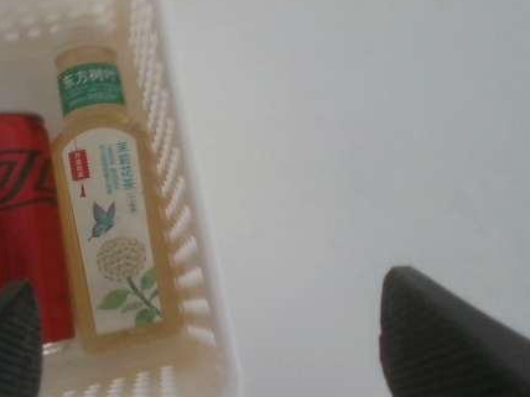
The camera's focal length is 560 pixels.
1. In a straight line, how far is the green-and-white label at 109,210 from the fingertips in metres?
0.197 meters.
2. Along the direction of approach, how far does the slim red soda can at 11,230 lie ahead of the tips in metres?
About 0.175 meters along the axis.
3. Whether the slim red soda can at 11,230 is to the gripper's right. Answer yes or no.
No
